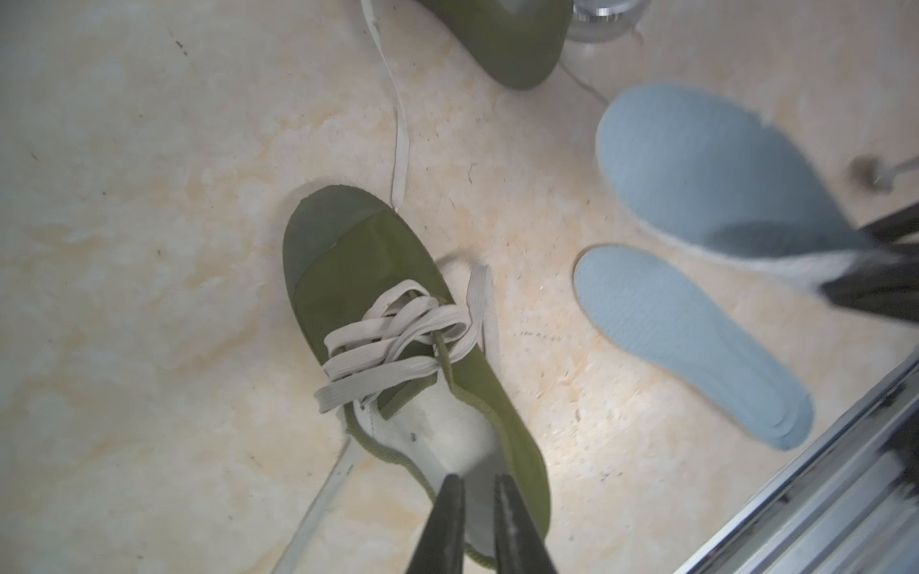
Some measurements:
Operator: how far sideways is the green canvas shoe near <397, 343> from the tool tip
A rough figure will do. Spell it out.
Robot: Left: thirty-six millimetres.
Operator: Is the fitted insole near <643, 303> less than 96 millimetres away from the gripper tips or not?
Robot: No.
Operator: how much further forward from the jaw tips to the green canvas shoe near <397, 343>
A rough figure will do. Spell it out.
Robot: Seventy-four millimetres.
